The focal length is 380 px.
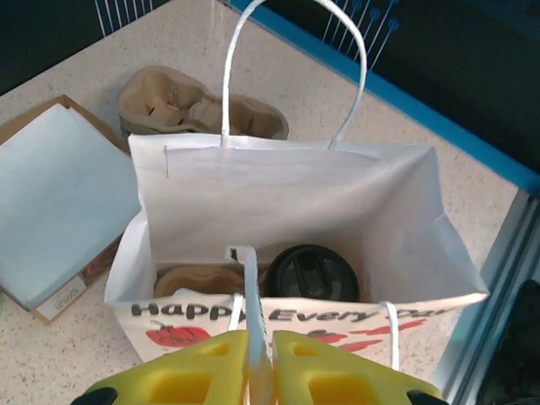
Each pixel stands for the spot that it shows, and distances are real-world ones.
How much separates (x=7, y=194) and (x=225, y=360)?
0.48 m

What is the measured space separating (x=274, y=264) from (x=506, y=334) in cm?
33.7

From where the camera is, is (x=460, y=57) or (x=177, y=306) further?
(x=460, y=57)

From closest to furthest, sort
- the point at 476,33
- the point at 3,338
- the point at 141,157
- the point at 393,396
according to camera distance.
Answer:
the point at 393,396 → the point at 141,157 → the point at 3,338 → the point at 476,33

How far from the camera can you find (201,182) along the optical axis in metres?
0.28

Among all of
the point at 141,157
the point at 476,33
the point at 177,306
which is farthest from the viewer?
the point at 476,33

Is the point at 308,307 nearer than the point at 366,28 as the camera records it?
Yes

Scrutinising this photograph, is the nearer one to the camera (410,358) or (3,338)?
(3,338)

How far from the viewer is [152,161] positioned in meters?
0.26

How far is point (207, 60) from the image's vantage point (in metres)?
0.66

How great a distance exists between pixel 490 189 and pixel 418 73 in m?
0.23

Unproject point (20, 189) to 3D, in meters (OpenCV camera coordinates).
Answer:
(-0.303, -0.015, 0.448)

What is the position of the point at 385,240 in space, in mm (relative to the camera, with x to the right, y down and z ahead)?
(98, 33, 327)

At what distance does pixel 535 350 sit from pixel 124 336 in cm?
46.8

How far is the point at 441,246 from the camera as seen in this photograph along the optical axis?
9.97 inches

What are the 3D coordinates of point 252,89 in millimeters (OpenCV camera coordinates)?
(-30, -190, 641)

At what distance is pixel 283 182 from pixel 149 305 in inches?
5.60

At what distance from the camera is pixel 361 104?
665 mm

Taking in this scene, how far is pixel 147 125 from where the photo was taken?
452 mm

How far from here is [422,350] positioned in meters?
0.46

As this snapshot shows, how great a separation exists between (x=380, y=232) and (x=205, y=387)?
0.957 feet

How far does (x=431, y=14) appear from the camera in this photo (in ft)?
1.96

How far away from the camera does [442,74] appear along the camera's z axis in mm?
649
